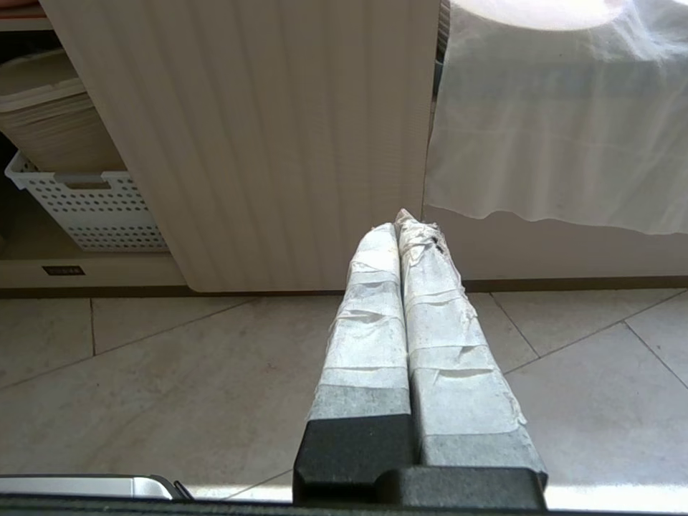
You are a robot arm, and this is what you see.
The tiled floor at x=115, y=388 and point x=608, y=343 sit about 86.6 cm from each other.
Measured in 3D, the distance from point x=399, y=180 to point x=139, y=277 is 54.2 cm.
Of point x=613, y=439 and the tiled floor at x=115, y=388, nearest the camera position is point x=613, y=439.
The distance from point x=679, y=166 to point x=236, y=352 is 75.3 cm.
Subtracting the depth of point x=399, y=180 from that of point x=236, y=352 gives 18.7 cm.
